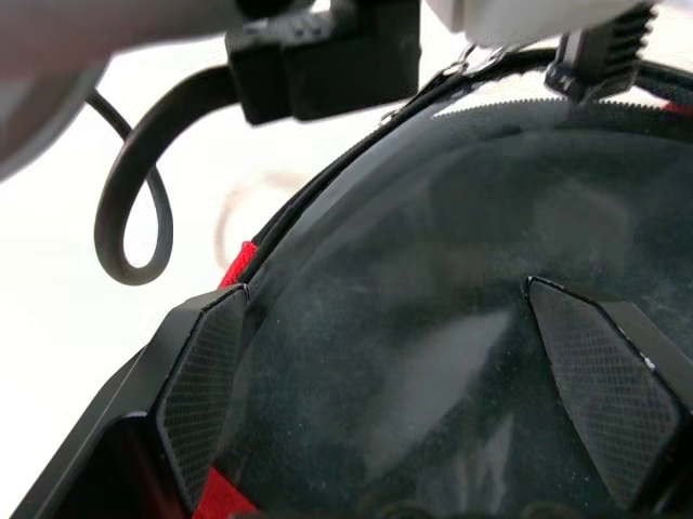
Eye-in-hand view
Query: Estimate the true distance between the spot at pixel [367, 250] and the spot at pixel [642, 115]. (Unit: metres) Return JSON.
Result: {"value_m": 0.080}
Query: Which has the larger distance to the camera, the spot at pixel [225, 320] or the spot at pixel [418, 180]? Return JSON.
Result: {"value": "spot at pixel [418, 180]"}
Query: Does the spot at pixel [446, 500] lie farther from the camera than the spot at pixel [591, 108]? Return JSON.
Result: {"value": false}
Query: What's the camera depth reading for the spot at pixel [347, 341] (metres)? Return JSON.
Result: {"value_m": 0.102}
Query: I want to know how far the spot at pixel [225, 320] is from the spot at pixel [418, 180]. (Unit: metres) Return JSON.
Result: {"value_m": 0.062}
Query: What's the range from the camera to the spot at pixel [367, 250] (metres)? Return JSON.
Result: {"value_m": 0.110}
Query: distance camera the spot at pixel [642, 115]
(Unit: metres) Return JSON.
Result: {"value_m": 0.110}
Query: Can you estimate how far the spot at pixel [591, 108] is from the spot at pixel [446, 500] (metres)? Return JSON.
Result: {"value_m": 0.103}
